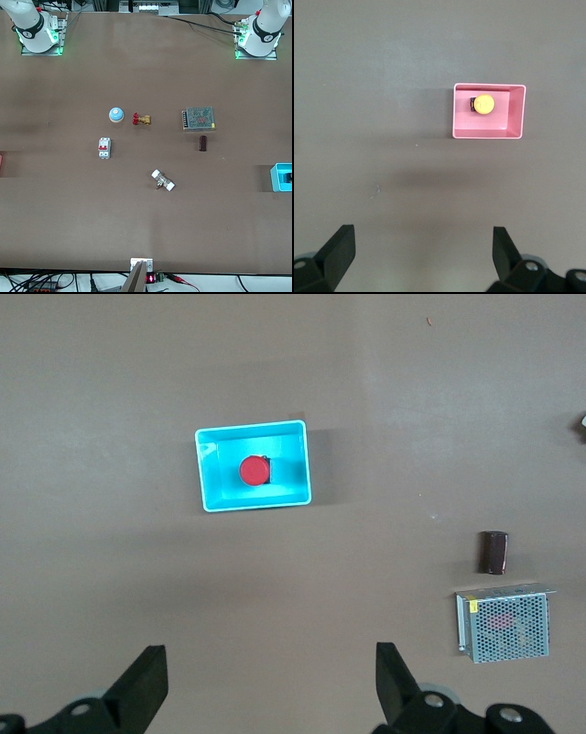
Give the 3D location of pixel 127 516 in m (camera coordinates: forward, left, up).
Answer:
(0.550, 0.263, 0.003)

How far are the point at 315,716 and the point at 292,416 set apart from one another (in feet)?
1.593

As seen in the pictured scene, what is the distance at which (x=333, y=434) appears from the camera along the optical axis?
1.708ft

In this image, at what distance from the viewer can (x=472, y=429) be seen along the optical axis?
1.678 ft

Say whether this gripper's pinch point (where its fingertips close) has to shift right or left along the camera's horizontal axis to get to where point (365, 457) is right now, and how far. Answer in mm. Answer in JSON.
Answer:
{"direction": "right", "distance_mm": 113}

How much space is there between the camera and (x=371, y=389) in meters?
0.509

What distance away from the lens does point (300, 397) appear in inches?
20.28

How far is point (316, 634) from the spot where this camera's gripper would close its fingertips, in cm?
42.2

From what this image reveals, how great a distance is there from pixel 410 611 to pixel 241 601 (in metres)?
0.267

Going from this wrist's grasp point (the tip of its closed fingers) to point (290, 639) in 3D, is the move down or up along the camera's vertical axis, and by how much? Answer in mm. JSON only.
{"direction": "down", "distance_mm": 132}

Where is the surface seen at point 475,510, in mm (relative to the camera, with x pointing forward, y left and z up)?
(528, -269, 12)

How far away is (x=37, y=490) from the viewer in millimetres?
550

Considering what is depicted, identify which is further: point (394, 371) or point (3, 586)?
point (3, 586)

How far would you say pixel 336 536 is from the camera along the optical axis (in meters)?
0.542

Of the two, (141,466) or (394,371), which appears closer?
(394,371)

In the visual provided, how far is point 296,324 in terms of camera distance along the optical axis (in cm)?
50.1

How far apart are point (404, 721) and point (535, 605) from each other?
1.732 feet

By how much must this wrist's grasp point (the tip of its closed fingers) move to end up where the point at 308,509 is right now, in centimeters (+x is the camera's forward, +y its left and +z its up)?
(37.3, -3.0, 7.6)

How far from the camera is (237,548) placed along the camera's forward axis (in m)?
0.551

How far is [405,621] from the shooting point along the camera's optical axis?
1.824ft

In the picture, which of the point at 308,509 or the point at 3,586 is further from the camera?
the point at 3,586

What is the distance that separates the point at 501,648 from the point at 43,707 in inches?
29.69

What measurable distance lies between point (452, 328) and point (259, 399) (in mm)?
289

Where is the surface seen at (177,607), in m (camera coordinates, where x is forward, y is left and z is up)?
(0.568, 0.191, -0.143)

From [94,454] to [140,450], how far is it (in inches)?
2.86
